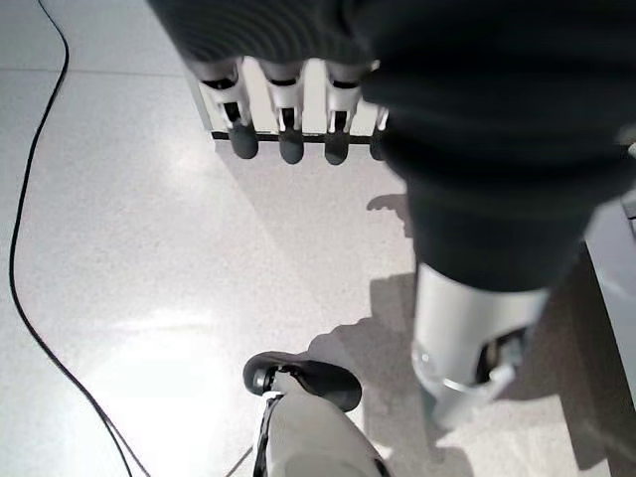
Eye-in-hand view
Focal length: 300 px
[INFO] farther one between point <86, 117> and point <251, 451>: point <86, 117>
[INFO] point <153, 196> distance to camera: 55.7 cm
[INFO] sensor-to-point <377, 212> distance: 57.9 cm
